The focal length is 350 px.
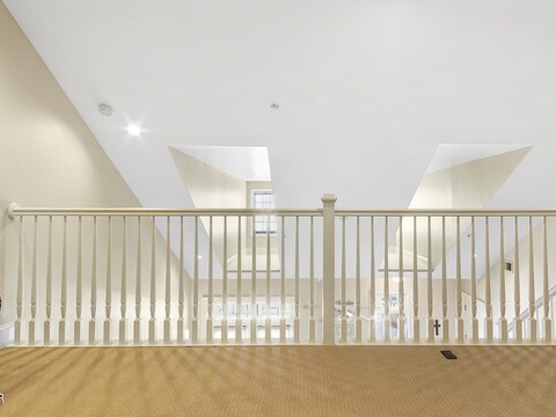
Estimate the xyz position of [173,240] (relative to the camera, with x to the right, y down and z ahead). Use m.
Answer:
(-1.69, 0.52, 5.86)

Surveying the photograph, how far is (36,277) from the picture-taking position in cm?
269

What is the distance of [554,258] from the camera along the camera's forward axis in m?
4.68

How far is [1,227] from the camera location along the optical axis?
2658mm

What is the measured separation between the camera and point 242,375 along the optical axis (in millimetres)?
1963

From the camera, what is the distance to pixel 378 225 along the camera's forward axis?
504 cm

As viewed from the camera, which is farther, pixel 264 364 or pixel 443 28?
pixel 443 28

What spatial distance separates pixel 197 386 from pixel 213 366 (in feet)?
0.77

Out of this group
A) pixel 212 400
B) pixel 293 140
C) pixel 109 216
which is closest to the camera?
pixel 212 400

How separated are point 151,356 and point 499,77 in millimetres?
3532

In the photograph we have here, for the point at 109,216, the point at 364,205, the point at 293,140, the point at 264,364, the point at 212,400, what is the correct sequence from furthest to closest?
the point at 364,205
the point at 293,140
the point at 109,216
the point at 264,364
the point at 212,400

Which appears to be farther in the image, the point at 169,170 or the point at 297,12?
the point at 169,170

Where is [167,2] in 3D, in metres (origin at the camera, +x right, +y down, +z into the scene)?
(-0.82, -1.54, 2.69)

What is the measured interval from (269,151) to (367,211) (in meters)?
1.81

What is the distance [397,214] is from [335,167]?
181 cm

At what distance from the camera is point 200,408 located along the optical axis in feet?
5.46

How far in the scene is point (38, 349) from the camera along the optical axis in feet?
8.07

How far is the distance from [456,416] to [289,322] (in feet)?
16.8

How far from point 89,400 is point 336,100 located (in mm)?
2889

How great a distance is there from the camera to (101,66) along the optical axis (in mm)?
3172

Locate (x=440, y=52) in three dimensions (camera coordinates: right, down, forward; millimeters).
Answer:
(1367, -1304, 2823)

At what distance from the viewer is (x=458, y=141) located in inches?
143

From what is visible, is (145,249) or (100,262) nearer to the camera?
(100,262)
